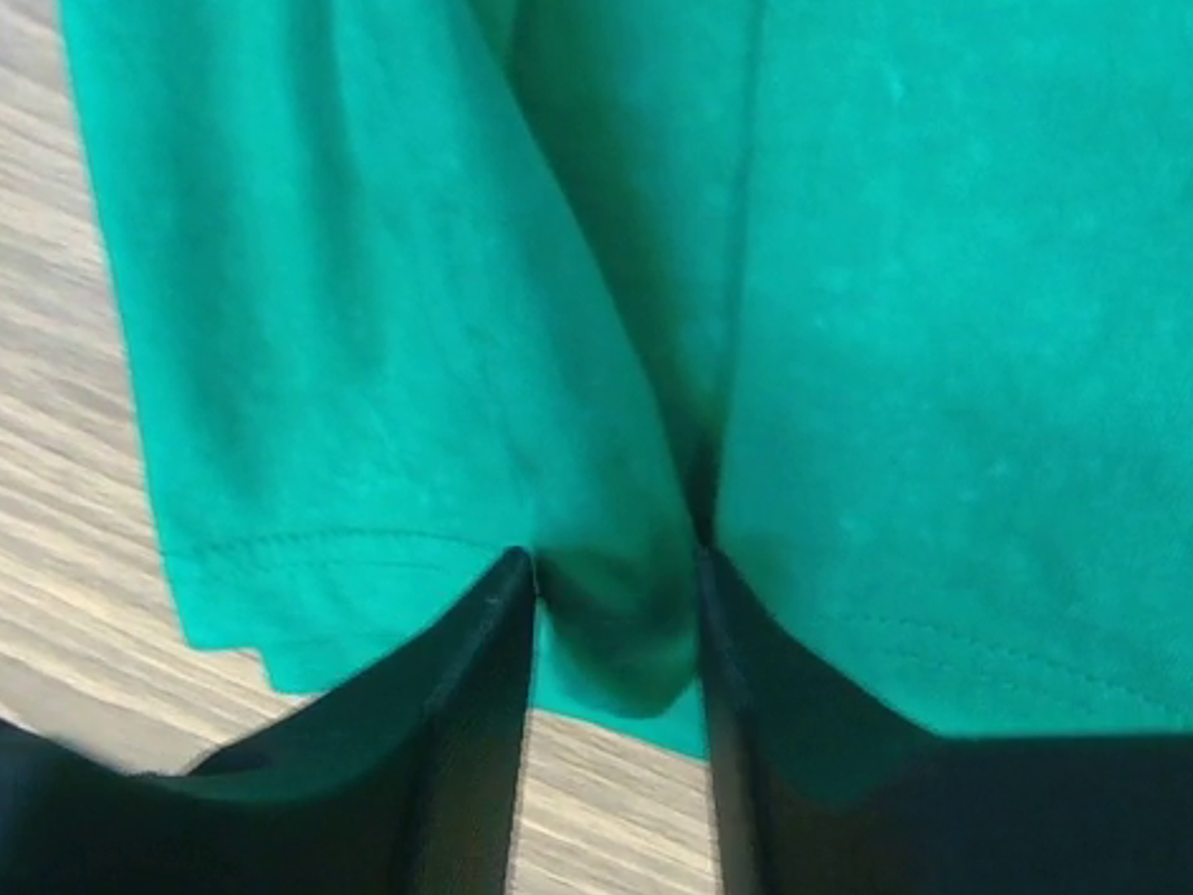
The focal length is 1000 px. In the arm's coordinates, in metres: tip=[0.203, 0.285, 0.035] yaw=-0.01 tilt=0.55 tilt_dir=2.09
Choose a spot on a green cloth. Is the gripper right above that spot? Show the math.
Green cloth: at (933, 218)
Spot straight below the gripper: (610, 571)
Offset right in the picture ≈ 0.041 m
Offset up in the picture ≈ 0.050 m
Picture right, in the arm's axes = (cos(yaw), sin(yaw)) = (cos(-0.01), sin(-0.01)) = (1.000, -0.010)
Picture up, in the arm's axes = (-sin(yaw), cos(yaw)) = (0.010, 1.000)
Move = offset right × picture right + offset up × picture up = 0.041 × (1.000, -0.010) + 0.050 × (0.010, 1.000) = (0.042, 0.050) m
Target = tip + move = (0.203, 0.285) + (0.042, 0.050) = (0.245, 0.335) m
Length of the move = √(0.042² + 0.050²) = 0.065 m
Lined up (within 0.02 m)? 0.065 ≥ 0.02, so no
